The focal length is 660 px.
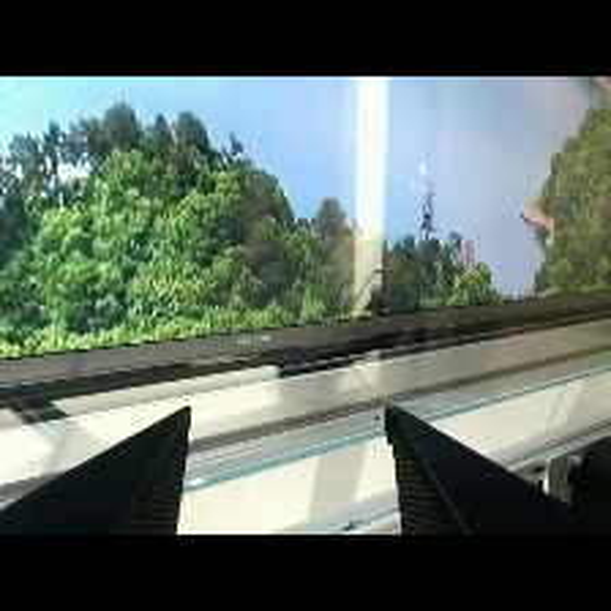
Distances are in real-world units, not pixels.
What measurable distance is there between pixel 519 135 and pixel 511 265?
0.093m

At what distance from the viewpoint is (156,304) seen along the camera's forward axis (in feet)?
1.043

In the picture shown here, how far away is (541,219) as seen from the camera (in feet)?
1.620

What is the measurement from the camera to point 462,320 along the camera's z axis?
17.95 inches

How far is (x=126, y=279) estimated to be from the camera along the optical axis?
0.307 meters

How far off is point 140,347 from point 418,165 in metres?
0.210

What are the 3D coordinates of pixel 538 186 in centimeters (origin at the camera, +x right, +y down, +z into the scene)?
(18.8, -9.6, 48.5)

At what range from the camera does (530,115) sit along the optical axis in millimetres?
468

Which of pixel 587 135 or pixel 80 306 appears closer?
pixel 80 306

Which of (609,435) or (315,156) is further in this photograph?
(609,435)

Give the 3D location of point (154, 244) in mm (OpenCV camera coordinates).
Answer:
(-62, -34, 313)

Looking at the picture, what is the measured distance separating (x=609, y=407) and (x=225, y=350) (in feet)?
1.319

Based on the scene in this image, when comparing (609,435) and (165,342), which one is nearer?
(165,342)

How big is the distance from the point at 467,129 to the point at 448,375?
0.545 feet

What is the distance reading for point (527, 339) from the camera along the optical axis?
0.506m

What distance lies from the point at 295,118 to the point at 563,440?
34.9 cm

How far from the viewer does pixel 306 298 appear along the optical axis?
0.372 metres

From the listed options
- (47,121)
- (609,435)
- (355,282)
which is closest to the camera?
(47,121)

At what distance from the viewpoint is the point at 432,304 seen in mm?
436

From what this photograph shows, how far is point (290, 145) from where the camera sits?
0.350 m

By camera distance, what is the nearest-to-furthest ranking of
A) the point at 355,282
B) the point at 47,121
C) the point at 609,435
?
the point at 47,121 → the point at 355,282 → the point at 609,435

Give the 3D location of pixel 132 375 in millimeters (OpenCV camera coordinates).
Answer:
(-73, 28, 316)

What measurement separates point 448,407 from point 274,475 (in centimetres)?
14.8
